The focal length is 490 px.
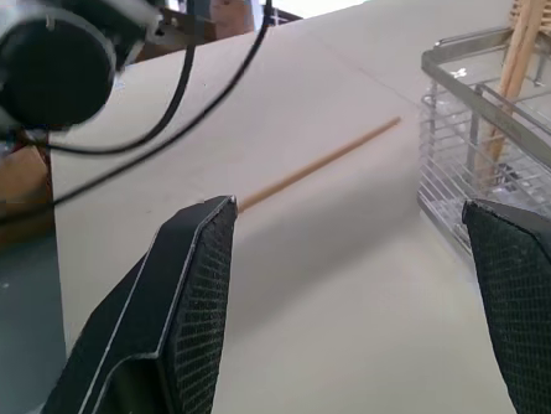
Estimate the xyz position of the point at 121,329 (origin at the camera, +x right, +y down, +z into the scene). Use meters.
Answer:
(-0.019, 0.015, 0.062)

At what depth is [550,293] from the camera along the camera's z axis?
0.068 m

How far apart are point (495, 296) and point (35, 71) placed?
9.46 inches

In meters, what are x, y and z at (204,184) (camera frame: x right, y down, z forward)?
(-0.068, -0.023, 0.472)

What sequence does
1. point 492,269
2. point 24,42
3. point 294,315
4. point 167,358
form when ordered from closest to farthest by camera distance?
point 167,358 → point 492,269 → point 24,42 → point 294,315

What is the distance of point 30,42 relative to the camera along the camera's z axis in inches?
9.33

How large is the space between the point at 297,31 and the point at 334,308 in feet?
1.725

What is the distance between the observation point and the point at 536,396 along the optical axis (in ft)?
0.235

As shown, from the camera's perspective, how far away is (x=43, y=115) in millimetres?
257

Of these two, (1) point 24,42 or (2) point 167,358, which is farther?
(1) point 24,42

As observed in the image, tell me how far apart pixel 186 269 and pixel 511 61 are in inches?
12.61

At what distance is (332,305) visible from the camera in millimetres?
346

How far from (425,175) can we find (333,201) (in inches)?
3.25

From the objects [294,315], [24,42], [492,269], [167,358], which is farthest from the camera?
[294,315]

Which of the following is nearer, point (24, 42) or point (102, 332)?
point (102, 332)

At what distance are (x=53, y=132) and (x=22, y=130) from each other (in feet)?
0.053

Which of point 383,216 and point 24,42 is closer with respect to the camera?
point 24,42

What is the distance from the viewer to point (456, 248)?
14.30 inches

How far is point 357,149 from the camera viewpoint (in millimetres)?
484

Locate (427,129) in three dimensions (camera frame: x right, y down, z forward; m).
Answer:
(0.114, -0.058, 0.362)

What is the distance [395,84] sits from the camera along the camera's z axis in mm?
574

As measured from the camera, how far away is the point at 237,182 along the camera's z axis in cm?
46.9

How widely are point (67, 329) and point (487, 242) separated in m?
0.357
